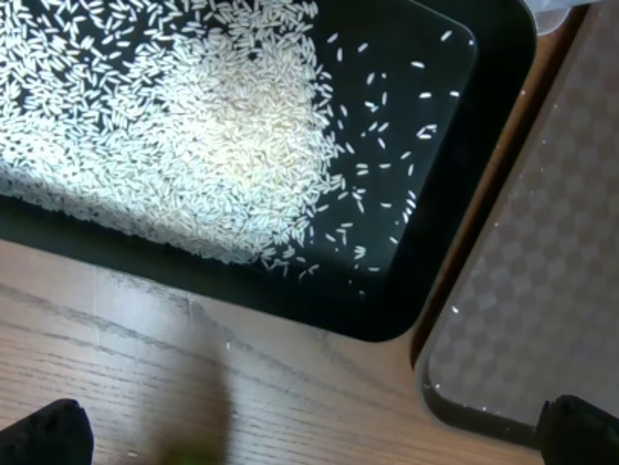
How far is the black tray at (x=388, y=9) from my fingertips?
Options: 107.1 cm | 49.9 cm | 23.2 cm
23.2 cm
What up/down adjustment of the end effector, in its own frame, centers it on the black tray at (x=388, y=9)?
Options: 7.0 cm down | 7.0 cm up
7.0 cm up
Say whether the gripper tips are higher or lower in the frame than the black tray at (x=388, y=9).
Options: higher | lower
lower
